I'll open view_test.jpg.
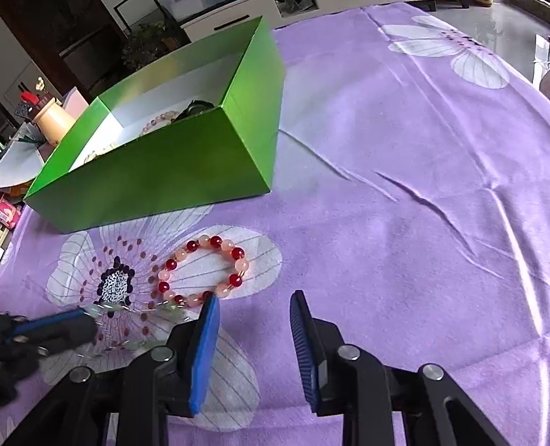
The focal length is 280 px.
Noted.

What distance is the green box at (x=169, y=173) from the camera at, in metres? approx. 0.18 meters
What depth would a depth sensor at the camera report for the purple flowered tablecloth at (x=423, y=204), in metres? approx. 0.15 meters
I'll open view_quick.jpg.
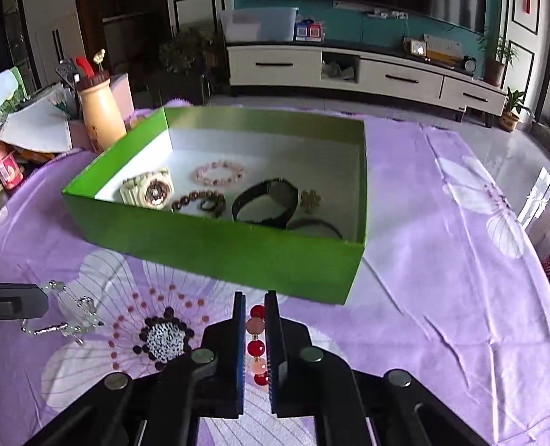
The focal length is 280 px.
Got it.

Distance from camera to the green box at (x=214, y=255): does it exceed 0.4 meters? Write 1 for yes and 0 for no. 0
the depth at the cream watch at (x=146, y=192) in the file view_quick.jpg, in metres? approx. 0.28 meters
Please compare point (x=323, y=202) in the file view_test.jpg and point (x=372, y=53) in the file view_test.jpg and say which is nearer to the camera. point (x=323, y=202) in the file view_test.jpg
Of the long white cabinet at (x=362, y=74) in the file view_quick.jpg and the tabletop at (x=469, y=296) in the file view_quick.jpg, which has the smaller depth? the tabletop
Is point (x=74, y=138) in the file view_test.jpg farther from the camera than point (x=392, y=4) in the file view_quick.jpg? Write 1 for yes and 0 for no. 0
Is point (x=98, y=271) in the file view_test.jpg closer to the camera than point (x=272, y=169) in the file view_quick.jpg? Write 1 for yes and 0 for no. 1
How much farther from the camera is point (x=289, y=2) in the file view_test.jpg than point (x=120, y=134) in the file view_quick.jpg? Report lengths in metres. 0.96 meters
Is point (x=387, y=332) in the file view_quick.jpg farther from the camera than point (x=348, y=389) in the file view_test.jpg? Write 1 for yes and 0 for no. 1
